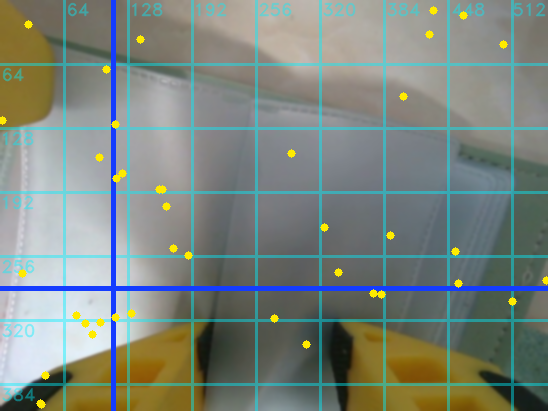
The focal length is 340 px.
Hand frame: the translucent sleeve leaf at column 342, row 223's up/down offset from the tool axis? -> Estimate: 32 mm up.
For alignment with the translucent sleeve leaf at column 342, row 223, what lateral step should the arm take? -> About 17 mm right.
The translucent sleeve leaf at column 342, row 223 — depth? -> 86 mm or so.
